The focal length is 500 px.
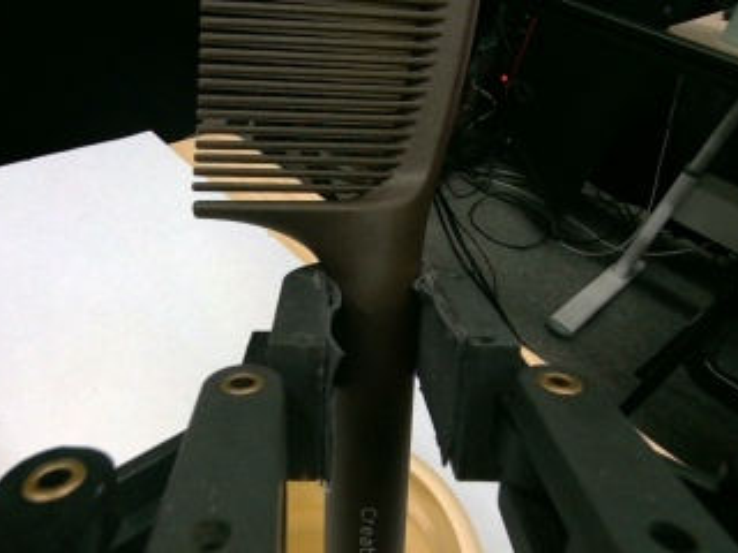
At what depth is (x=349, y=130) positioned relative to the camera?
0.261 ft

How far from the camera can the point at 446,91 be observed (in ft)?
0.264

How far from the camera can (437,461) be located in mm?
297

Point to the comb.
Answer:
(340, 104)

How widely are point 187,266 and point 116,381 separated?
0.110 metres

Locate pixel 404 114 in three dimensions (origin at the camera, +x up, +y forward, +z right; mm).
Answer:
(26, 80, 6)

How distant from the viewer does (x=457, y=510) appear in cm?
17.6

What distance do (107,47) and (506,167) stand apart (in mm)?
1640

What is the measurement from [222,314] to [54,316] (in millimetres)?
109

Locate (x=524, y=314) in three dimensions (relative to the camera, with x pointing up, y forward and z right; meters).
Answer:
(-0.102, 1.381, 0.414)

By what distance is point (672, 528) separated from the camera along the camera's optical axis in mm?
47

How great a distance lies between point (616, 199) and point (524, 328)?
0.715 meters

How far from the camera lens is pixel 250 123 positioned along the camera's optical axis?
77 millimetres

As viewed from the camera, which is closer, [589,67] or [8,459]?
[8,459]

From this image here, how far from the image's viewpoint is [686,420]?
1.244 metres

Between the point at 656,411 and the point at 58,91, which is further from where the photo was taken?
the point at 656,411

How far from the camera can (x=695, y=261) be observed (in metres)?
1.680

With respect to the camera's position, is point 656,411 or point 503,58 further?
point 503,58
